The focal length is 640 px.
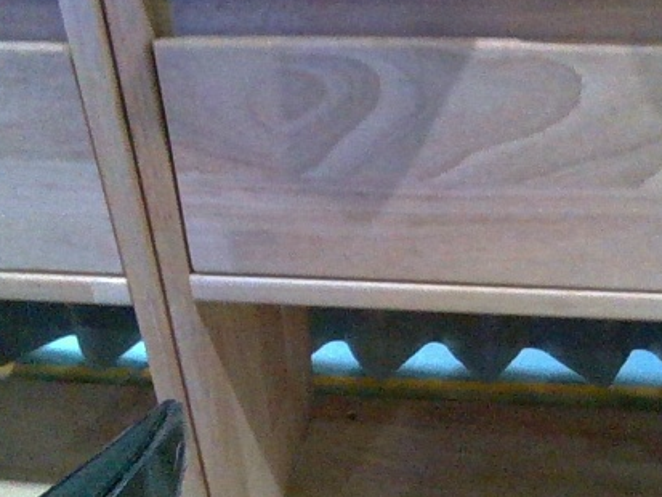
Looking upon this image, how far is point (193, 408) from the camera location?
44.1 centimetres

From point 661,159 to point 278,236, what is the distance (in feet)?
0.69

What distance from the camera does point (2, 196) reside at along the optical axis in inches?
15.29

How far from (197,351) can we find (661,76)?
0.31 metres

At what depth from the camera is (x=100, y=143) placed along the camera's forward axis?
35.6cm

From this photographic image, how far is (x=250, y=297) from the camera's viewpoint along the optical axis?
39.3 centimetres

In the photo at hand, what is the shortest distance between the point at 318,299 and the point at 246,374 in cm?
14.2

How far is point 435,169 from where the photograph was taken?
33.3 cm

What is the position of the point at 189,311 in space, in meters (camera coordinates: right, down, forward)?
(-0.087, 0.040, 0.405)

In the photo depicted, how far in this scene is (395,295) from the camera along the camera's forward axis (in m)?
0.37

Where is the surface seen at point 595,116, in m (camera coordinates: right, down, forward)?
(0.130, -0.065, 0.306)

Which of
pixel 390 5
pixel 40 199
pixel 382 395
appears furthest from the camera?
pixel 382 395

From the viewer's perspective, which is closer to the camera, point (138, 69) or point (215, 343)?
point (138, 69)

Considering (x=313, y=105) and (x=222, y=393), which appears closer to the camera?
(x=313, y=105)

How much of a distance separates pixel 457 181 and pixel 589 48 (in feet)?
0.29

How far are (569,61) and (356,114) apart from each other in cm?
10.5

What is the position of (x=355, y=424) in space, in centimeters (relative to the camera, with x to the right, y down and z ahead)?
(3.0, 21.4, 76.9)

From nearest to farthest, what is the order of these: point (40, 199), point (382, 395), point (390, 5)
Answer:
1. point (390, 5)
2. point (40, 199)
3. point (382, 395)

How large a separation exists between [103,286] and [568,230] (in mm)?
279

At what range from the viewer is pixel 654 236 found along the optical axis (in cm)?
33.5

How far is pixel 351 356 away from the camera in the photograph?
0.83m

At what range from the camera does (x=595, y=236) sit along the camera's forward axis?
1.112 ft
